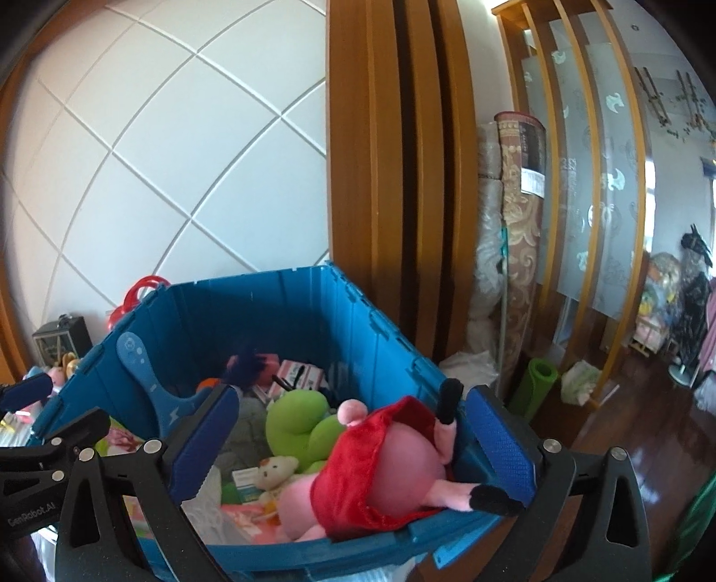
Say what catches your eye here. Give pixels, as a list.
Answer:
- crate (269, 314)
- green plush (296, 421)
- green mat (537, 385)
- red dress (347, 472)

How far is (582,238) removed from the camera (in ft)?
2.138

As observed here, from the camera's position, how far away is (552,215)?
0.692 m

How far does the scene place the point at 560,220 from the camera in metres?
0.691
